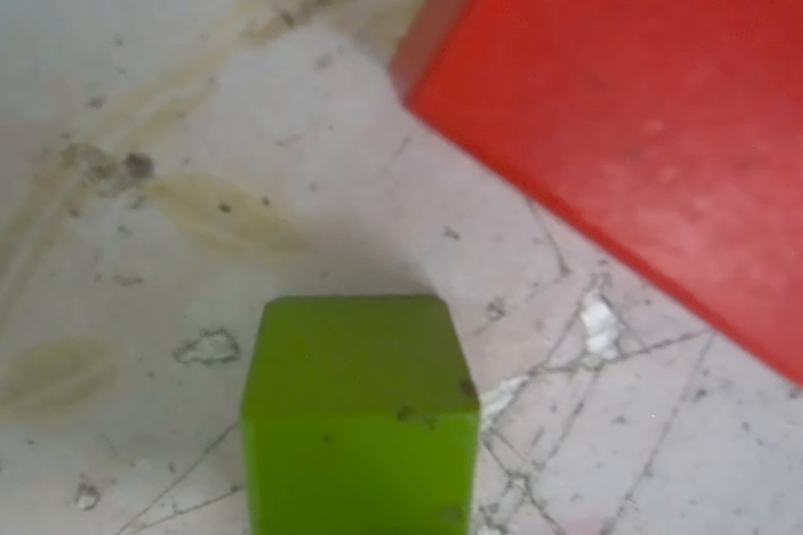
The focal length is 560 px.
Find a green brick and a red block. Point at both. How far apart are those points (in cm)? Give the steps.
Green brick: at (363, 394), depth: about 7.1 cm
Red block: at (630, 53), depth: about 5.2 cm
Offset across the image: about 4.2 cm
Depth offset = 7.1 - 5.2 = 1.9 cm
Distance = sqrt(offset across the image^2 + depth offset^2) = sqrt(4.2^2 + 1.9^2) = 4.6 cm
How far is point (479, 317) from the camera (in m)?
0.10
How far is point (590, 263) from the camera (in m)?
0.09
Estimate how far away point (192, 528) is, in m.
0.11
